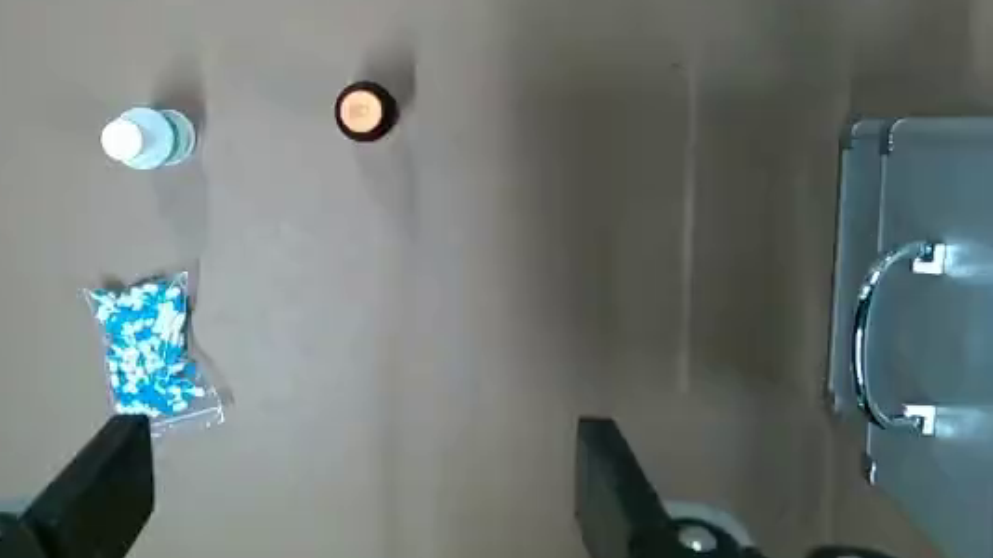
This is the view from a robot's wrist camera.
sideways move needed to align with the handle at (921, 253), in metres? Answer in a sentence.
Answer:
The horizontal offset in the image from the tool tip to the handle at (921, 253) is 0.307 metres right.
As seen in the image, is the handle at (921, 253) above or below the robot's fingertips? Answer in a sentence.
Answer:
In the image, the handle at (921, 253) is above the robot's fingertips.
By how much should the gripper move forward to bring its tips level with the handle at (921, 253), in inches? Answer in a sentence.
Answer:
The fingertips would come level with the handle at (921, 253) after a forward move of 10.6 inches.
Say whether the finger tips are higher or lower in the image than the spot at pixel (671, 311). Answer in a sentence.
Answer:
The finger tips are lower in the image.
